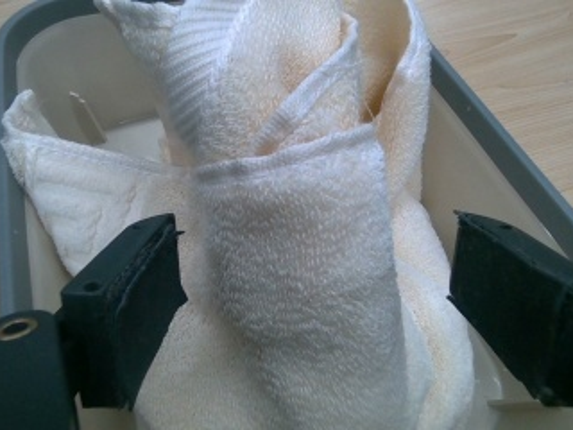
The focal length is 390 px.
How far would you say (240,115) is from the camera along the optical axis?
4.07 inches

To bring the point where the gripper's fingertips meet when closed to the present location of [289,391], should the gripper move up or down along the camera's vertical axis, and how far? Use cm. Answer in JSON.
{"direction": "down", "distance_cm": 4.3}

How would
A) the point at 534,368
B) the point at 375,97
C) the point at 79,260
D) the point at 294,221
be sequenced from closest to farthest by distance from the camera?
1. the point at 534,368
2. the point at 294,221
3. the point at 79,260
4. the point at 375,97

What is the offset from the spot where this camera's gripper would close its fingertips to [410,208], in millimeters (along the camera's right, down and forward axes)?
(53, -11, 75)

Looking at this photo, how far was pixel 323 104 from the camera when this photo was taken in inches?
4.10

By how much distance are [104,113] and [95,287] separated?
21.1 cm

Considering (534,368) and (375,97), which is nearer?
(534,368)

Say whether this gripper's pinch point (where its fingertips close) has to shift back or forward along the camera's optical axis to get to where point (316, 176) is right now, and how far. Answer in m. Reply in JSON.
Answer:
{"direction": "back", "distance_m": 0.021}

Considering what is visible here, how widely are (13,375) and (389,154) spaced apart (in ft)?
0.493

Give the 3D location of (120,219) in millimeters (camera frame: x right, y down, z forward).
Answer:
(-64, 2, 148)

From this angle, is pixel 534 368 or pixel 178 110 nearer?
pixel 534 368

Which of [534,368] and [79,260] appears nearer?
[534,368]

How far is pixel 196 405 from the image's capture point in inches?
5.23

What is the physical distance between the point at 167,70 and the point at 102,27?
134 mm

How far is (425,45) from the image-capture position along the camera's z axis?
0.159 metres

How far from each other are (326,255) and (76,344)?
0.057 meters

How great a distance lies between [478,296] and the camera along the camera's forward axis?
8.9 centimetres

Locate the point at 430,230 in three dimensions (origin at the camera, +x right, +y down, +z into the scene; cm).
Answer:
(6.9, 0.7, 18.9)

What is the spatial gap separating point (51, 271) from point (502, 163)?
18.5 cm

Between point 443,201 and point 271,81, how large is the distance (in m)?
0.133

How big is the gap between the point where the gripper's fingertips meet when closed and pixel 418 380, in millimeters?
61

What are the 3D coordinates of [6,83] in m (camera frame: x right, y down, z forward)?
(-0.119, -0.056, 0.160)

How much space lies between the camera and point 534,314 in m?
0.074

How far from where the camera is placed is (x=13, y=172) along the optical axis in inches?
5.53

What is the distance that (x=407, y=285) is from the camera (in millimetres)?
162

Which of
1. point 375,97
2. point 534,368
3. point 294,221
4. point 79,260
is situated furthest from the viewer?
point 375,97

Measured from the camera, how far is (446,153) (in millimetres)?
193
